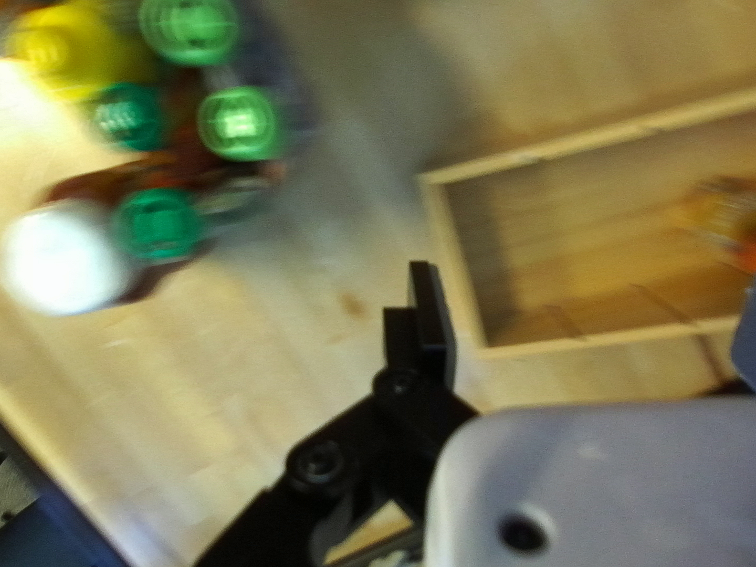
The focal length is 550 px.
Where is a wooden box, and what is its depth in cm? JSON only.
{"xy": [577, 270], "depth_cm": 39.3}
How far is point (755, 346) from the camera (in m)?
0.15
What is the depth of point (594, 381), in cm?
42.9
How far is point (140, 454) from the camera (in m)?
0.46
